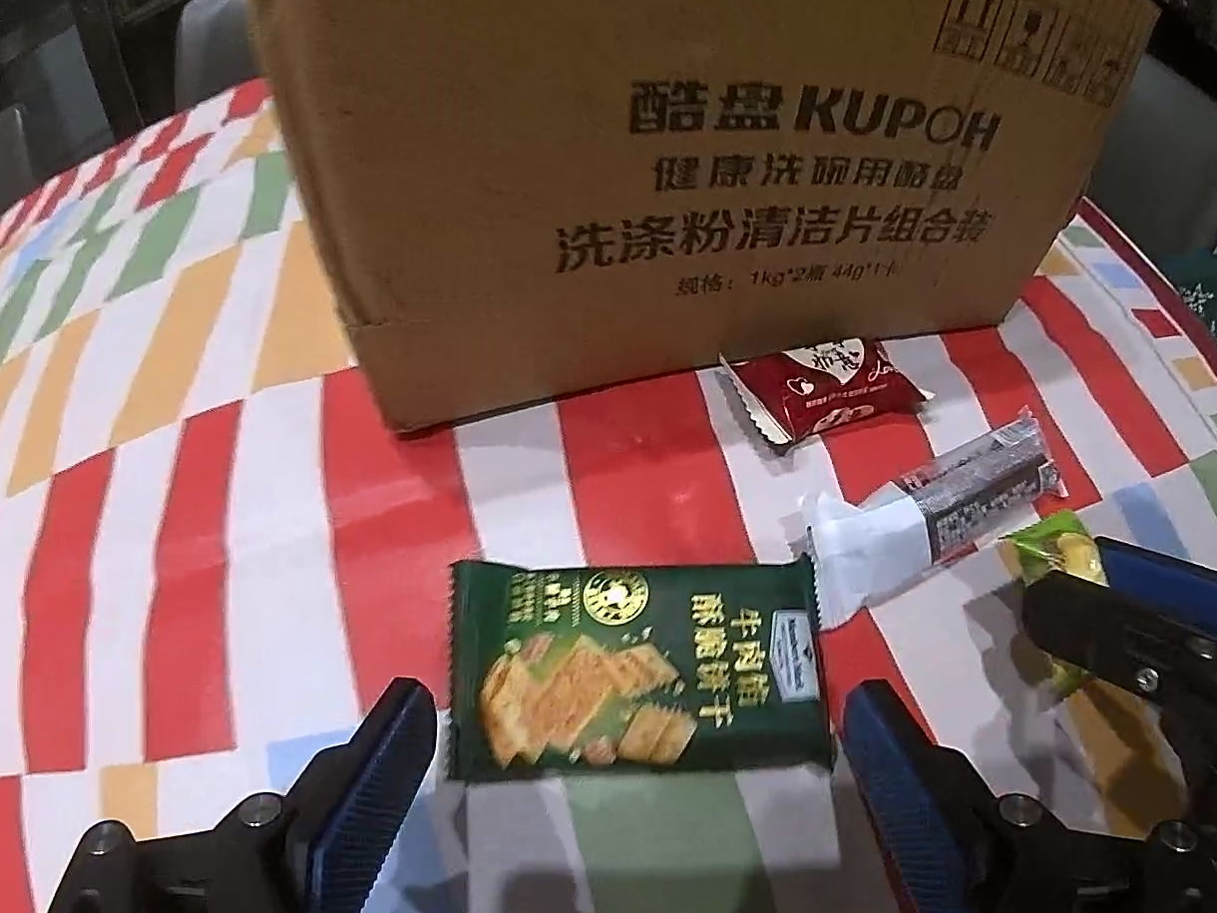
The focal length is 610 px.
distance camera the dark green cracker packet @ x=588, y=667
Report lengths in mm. It's about 127 mm away.
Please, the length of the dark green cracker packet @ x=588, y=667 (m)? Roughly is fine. I'd put the dark green cracker packet @ x=588, y=667 at 0.08 m.
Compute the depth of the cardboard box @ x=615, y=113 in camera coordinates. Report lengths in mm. Roughly 99 mm from the viewpoint.
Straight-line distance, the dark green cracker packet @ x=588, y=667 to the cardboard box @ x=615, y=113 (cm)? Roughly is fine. Just about 11 cm.
